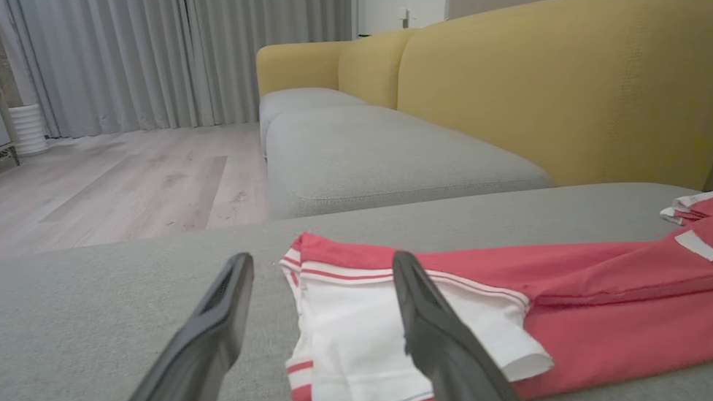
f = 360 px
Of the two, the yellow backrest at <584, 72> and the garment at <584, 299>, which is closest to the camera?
The garment

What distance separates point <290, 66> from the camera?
Approximately 267.2cm

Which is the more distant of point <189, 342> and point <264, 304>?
Point <264, 304>

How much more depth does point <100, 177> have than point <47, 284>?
Approximately 161.7cm

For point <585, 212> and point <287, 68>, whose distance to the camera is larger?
Point <287, 68>

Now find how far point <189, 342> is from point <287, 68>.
Approximately 283.2cm

